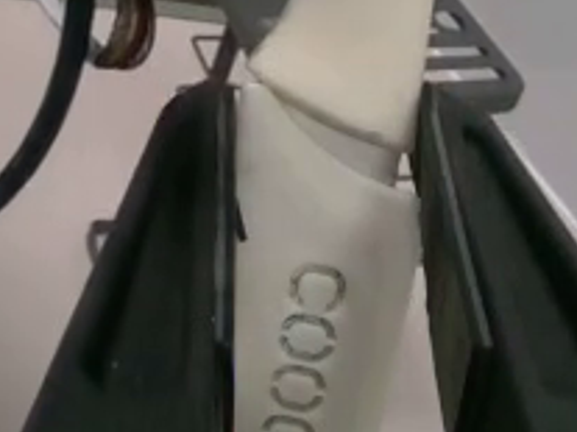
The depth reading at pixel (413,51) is 11 centimetres.
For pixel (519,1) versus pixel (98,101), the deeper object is pixel (519,1).
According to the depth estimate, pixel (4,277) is 54 centimetres from the camera.
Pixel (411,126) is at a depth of 12 centimetres.
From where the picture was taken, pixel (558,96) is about 82 centimetres away.
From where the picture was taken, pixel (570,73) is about 81 centimetres away.
